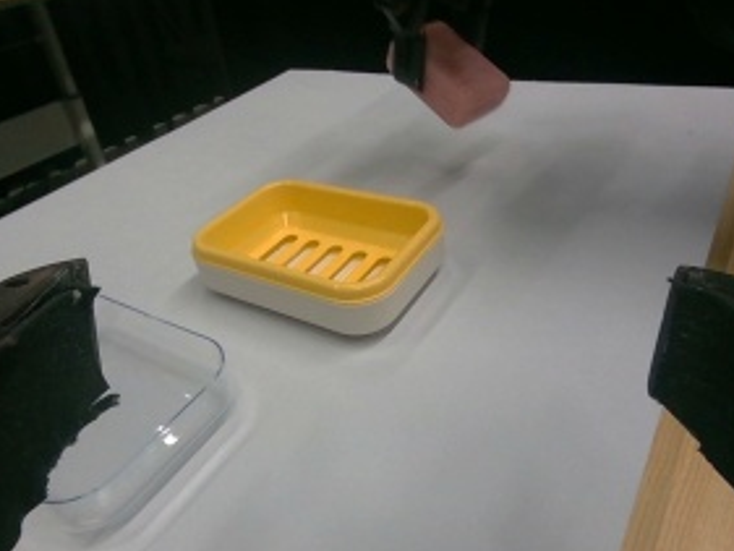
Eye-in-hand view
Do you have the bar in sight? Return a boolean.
true

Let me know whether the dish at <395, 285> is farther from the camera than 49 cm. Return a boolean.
false

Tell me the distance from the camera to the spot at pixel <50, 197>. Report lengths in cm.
47.6

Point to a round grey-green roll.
not found

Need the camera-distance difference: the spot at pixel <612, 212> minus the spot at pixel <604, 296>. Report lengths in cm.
6.7

